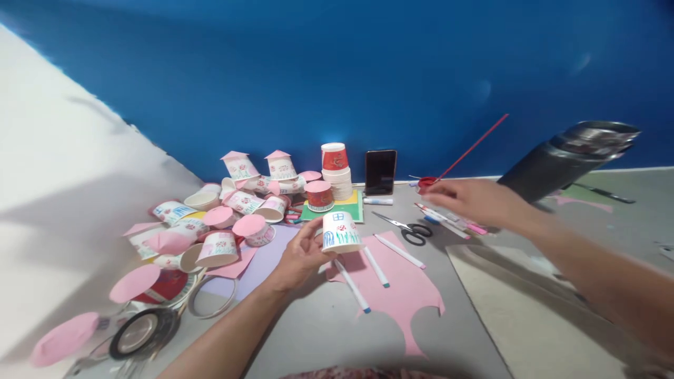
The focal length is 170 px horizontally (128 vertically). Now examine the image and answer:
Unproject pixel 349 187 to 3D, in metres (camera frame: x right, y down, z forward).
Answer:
(0.048, -0.013, 0.448)

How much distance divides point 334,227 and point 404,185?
0.336m

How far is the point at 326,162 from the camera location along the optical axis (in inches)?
15.30

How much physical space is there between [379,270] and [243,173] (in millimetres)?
397

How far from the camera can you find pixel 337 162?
0.383m

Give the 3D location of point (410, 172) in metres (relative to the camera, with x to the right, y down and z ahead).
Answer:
(0.247, -0.077, 0.522)

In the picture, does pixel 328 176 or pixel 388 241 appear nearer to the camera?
pixel 388 241

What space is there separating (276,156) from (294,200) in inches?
6.95

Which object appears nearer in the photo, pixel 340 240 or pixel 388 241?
pixel 340 240

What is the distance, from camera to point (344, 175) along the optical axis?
41.8 centimetres

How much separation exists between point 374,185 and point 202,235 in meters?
0.473

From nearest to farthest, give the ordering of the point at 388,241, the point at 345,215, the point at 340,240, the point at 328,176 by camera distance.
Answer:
the point at 340,240
the point at 345,215
the point at 388,241
the point at 328,176

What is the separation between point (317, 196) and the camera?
0.398 meters

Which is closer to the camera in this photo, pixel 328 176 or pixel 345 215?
pixel 345 215

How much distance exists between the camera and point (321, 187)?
0.395m

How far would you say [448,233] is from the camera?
36.6 centimetres

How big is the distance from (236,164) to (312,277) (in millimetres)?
356

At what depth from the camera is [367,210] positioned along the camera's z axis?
44.7 centimetres

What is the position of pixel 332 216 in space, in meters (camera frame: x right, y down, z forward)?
(0.002, 0.056, 0.281)

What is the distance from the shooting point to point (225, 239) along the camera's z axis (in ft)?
1.148

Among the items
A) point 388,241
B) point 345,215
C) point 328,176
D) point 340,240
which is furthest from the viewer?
point 328,176

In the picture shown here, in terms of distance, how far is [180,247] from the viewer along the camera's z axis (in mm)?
318

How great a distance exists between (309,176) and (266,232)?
0.204 m
